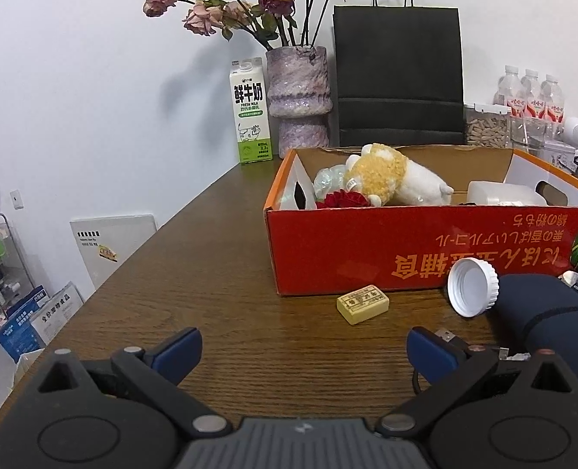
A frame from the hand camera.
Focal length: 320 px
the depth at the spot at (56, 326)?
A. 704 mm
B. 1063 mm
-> B. 1063 mm
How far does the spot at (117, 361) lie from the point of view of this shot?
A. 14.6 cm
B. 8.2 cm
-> B. 8.2 cm
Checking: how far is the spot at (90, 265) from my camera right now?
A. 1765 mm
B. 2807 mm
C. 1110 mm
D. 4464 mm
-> C. 1110 mm
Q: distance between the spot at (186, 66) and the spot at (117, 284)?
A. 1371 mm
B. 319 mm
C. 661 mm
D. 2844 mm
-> C. 661 mm
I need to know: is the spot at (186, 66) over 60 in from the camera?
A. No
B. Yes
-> A. No
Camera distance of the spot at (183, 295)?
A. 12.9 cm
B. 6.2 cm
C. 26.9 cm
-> C. 26.9 cm
